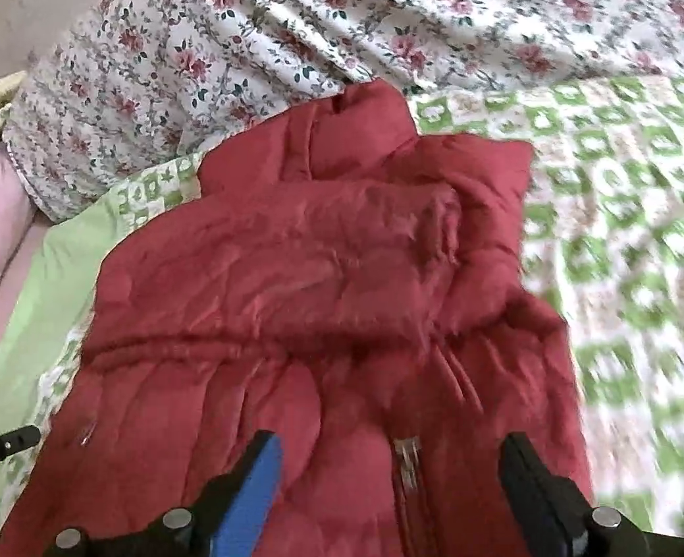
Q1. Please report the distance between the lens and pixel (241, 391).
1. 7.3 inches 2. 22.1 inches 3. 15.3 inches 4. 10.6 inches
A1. 4.

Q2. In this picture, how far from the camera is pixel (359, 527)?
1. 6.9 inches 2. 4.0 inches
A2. 1.

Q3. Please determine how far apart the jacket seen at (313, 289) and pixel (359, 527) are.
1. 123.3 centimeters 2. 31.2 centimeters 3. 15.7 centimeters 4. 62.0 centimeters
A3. 3.

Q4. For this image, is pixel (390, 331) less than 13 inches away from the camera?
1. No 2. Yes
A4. 2.

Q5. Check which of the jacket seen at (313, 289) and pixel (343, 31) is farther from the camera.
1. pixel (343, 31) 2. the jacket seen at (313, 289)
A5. 1.

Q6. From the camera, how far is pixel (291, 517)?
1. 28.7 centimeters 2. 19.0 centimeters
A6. 2.

